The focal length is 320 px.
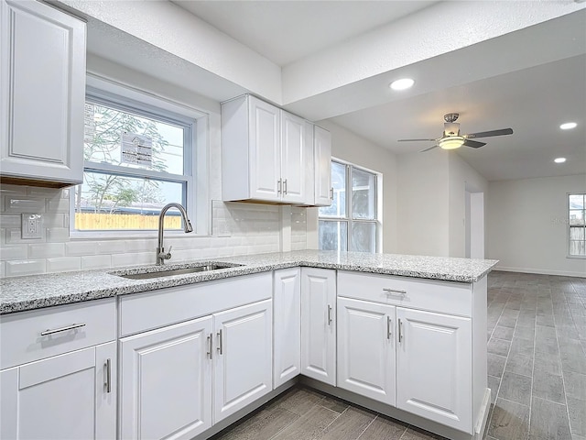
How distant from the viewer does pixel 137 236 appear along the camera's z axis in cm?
206

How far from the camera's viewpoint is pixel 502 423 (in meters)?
1.93

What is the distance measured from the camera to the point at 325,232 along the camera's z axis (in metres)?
4.04

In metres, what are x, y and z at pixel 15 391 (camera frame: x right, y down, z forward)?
(-0.91, 0.56, 1.06)

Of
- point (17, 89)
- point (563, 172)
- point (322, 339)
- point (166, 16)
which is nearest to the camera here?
point (17, 89)

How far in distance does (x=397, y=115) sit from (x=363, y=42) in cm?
177

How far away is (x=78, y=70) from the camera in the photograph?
4.92 ft

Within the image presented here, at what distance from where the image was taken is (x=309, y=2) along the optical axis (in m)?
1.86

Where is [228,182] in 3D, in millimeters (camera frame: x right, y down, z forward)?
(-509, -292, 2547)

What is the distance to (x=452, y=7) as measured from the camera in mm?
1793

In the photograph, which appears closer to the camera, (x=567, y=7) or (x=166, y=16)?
(x=567, y=7)

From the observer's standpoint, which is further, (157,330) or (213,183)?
(213,183)

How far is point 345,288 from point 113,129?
5.96 ft

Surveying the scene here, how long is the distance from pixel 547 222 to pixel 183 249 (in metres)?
9.06

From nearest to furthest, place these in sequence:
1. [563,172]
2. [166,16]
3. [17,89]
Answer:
1. [17,89]
2. [166,16]
3. [563,172]

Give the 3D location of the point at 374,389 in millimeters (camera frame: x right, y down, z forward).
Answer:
(500, 1031, 1972)

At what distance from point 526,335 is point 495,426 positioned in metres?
1.98

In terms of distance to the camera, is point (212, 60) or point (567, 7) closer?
point (567, 7)

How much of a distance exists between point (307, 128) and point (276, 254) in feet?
3.81

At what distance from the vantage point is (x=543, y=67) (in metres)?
2.65

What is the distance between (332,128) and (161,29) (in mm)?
2486

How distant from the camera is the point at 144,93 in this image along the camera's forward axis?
212cm

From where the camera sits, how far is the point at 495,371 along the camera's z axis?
103 inches
